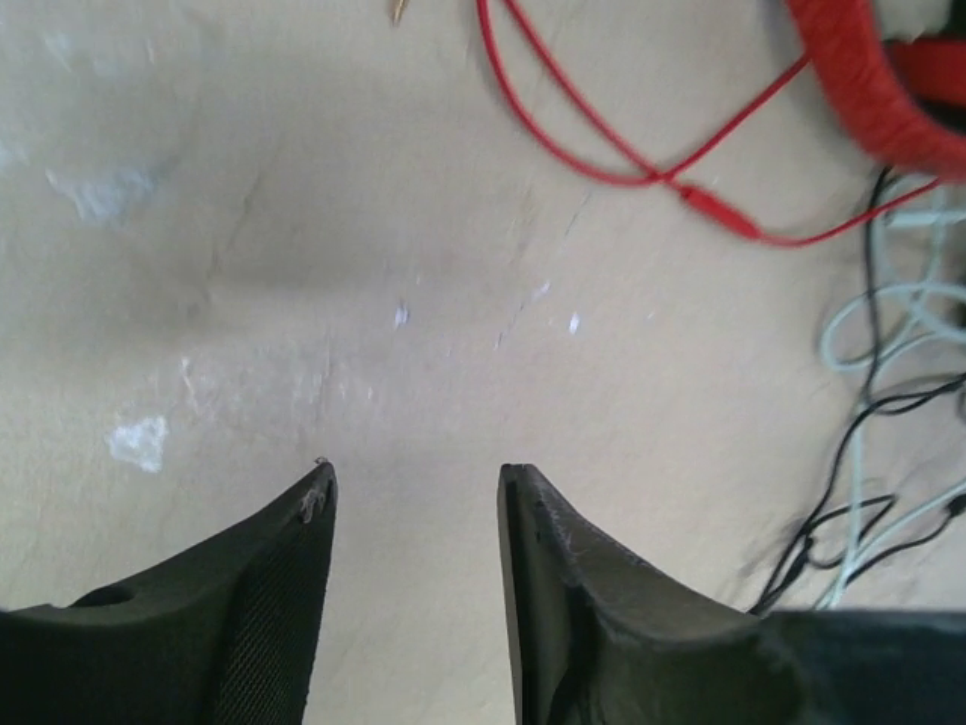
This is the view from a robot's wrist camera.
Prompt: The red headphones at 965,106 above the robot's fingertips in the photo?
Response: yes

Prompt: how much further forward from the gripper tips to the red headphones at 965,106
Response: 13.2 cm

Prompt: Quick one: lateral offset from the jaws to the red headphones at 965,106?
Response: right: 17.8 cm

